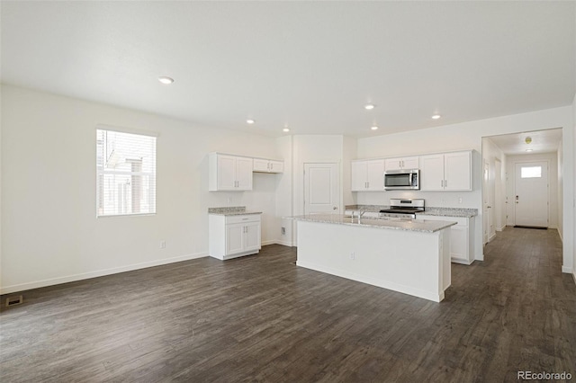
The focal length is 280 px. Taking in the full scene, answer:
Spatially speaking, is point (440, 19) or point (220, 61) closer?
point (440, 19)

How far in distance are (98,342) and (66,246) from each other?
7.55 ft

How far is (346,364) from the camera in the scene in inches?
85.7

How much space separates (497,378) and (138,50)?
4.07m

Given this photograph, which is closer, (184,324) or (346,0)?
(346,0)

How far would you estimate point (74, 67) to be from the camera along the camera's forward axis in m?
3.15

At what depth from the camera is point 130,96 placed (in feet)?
13.4

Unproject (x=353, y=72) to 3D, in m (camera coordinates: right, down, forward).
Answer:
(0.75, -1.37, 3.23)

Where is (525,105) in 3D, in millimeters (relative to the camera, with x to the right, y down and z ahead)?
(3719, -1348, 4414)

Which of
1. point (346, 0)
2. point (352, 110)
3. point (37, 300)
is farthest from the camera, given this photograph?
point (352, 110)

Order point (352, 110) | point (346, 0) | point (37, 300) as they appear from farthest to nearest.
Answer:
1. point (352, 110)
2. point (37, 300)
3. point (346, 0)

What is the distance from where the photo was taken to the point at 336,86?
3682mm

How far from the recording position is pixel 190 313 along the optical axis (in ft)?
10.2

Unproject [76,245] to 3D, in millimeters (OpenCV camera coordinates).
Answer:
(-3171, 815, 4211)

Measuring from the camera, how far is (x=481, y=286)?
396 centimetres

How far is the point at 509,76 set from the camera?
130 inches

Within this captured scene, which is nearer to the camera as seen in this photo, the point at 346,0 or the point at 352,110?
the point at 346,0

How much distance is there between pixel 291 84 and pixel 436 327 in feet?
10.4

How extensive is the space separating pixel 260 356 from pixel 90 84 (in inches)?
150

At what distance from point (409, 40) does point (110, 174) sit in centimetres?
462

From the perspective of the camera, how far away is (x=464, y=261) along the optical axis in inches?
203

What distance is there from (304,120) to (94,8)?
150 inches

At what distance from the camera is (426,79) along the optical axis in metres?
3.40
